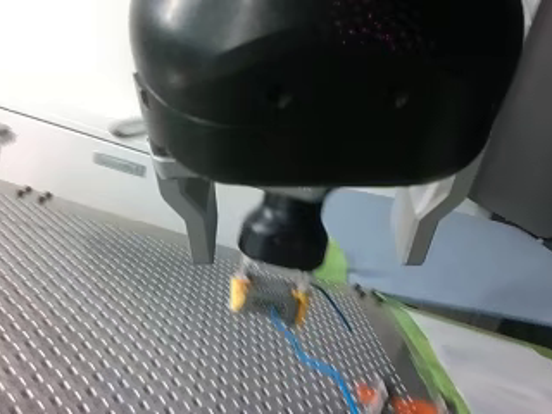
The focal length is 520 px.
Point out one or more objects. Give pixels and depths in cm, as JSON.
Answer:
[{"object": "bench", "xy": [28, 302], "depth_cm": 47.9}]

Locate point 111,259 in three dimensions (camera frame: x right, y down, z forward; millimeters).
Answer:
(-201, 64, 635)

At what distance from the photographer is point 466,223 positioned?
1.310 m

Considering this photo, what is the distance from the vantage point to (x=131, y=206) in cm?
126.6

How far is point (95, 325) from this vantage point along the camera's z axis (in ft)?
1.582

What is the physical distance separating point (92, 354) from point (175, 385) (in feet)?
0.247

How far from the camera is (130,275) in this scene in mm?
609

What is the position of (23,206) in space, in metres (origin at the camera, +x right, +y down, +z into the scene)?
(-0.343, -0.001, 0.710)

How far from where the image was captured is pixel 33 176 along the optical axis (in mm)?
1238

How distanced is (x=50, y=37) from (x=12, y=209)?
64.6cm

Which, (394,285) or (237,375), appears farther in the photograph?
(394,285)

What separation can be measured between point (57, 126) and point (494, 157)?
1127 mm

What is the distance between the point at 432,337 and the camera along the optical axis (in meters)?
0.751

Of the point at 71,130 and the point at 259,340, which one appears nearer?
the point at 259,340

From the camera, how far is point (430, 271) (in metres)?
0.997

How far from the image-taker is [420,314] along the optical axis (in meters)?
0.838

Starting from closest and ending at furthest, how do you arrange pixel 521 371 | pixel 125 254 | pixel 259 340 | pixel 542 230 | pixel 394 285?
pixel 259 340, pixel 125 254, pixel 521 371, pixel 394 285, pixel 542 230

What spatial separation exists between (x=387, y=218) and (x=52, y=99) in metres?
0.820
